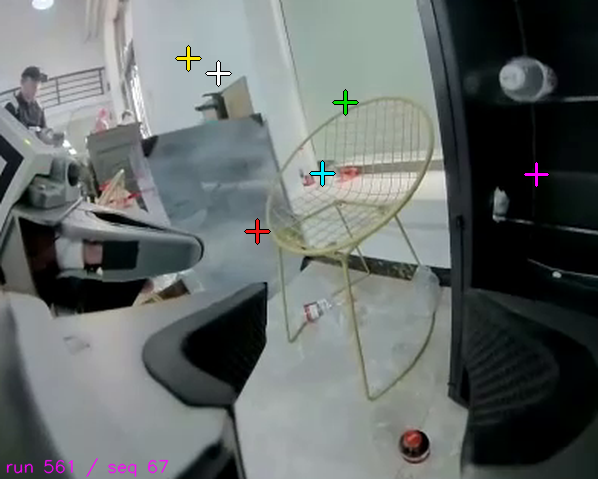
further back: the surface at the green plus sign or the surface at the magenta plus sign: the surface at the green plus sign
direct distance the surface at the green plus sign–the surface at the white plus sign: 769 mm
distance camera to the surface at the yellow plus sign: 1244 mm
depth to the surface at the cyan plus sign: 1179 mm
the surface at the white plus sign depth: 1081 mm
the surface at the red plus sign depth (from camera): 1062 mm
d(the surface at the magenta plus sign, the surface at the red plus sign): 1014 mm
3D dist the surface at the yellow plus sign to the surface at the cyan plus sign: 1254 mm
